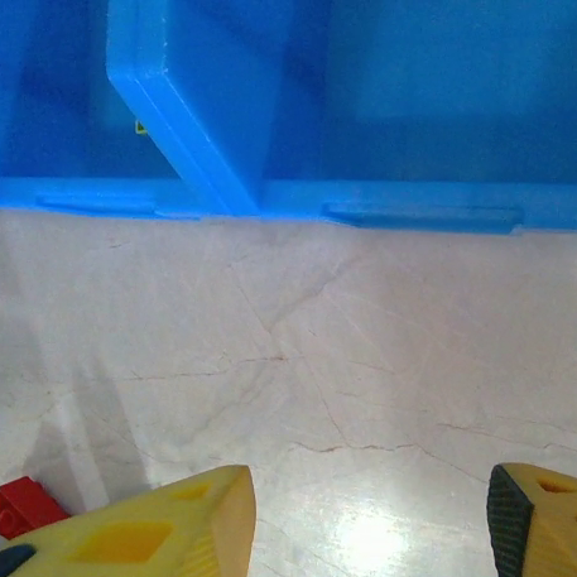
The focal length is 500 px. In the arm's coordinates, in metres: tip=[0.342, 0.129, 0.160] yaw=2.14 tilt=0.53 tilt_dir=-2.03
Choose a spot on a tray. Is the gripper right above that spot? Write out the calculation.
Tray: at (383, 114)
Where the gripper would land: (462, 376)
Error right in the image ~ -0.035 m
Error up in the image ~ 0.125 m
Image right, in the arm's axes = (cos(yaw), sin(yaw)) = (cos(2.14), sin(2.14)) = (-0.539, 0.842)
Image up, in the arm's axes = (-sin(yaw), cos(yaw)) = (-0.842, -0.539)
Move = error right * image right + error up * image up = -0.035 * (-0.539, 0.842) + 0.125 * (-0.842, -0.539) = (-0.086, -0.097) m
Target = tip + move = (0.342, 0.129) + (-0.086, -0.097) = (0.256, 0.032) m
Distance to move = sqrt((-0.086)**2 + (-0.097)**2) = 0.130 m
Lined up (within 0.02 m)? 0.130 >= 0.02, so no
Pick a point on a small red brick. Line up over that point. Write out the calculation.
Small red brick: at (17, 505)
Where the gripper would land: (462, 376)
Error right in the image ~ -0.269 m
Error up in the image ~ -0.088 m
Image right, in the arm's axes = (cos(yaw), sin(yaw)) = (cos(2.14), sin(2.14)) = (-0.539, 0.842)
Image up, in the arm's axes = (-sin(yaw), cos(yaw)) = (-0.842, -0.539)
Move = error right * image right + error up * image up = -0.269 * (-0.539, 0.842) + (-0.088) * (-0.842, -0.539) = (0.219, -0.179) m
Target = tip + move = (0.342, 0.129) + (0.219, -0.179) = (0.561, -0.050) m
Distance to move = sqrt(0.219**2 + (-0.179)**2) = 0.283 m
Lined up to begin with (within 0.02 m)? 0.283 >= 0.02, so no
